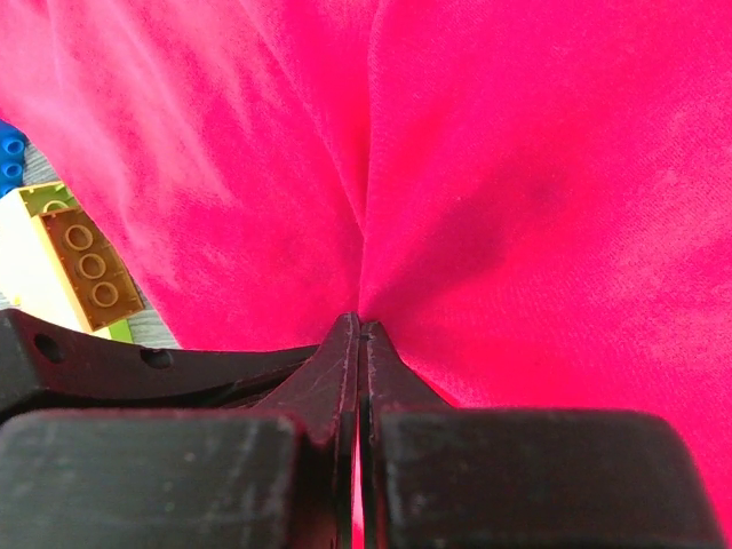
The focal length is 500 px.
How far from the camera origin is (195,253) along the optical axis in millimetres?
207

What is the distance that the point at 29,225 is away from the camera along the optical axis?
24.6cm

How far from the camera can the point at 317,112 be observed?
6.39 inches

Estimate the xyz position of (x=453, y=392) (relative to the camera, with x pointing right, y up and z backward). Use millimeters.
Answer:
(29, -39, -164)

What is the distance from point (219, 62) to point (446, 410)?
7.06 inches

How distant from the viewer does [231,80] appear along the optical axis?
0.180 m

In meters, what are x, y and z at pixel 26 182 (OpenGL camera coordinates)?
(-0.199, 0.054, -0.289)

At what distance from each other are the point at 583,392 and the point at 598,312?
2.7 cm

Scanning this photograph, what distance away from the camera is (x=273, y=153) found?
0.181 m

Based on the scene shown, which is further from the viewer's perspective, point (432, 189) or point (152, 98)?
point (152, 98)

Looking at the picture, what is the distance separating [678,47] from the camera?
0.385ft

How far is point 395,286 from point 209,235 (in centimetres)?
8.9

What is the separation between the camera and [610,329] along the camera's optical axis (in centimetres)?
14.6

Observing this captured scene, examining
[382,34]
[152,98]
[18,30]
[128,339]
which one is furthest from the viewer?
[128,339]

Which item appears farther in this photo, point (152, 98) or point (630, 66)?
point (152, 98)

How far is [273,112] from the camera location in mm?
177

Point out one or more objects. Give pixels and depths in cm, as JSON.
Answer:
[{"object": "shirt", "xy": [569, 172], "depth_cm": 13.6}]
